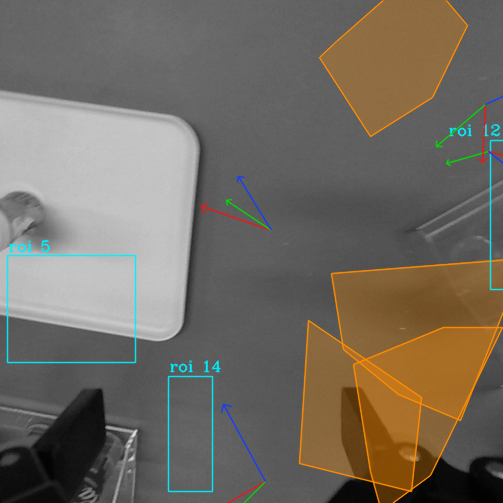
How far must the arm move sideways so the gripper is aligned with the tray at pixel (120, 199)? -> Something like 138mm to the left.
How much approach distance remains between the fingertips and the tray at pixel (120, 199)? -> It's 309mm.
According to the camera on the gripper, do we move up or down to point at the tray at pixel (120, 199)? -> Nudge it up.
